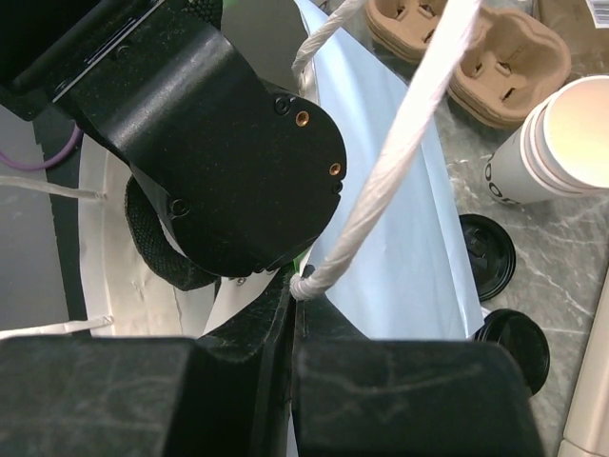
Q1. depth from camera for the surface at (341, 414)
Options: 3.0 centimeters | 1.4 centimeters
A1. 3.0 centimeters

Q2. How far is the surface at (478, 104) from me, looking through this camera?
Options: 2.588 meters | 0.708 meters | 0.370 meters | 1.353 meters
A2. 0.370 meters

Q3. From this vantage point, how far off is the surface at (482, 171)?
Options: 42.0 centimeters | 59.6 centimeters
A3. 42.0 centimeters

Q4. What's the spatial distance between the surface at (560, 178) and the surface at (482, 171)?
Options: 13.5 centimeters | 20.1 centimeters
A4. 13.5 centimeters

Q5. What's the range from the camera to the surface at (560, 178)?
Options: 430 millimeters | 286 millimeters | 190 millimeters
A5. 286 millimeters

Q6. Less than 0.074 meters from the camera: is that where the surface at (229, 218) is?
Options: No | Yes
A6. No

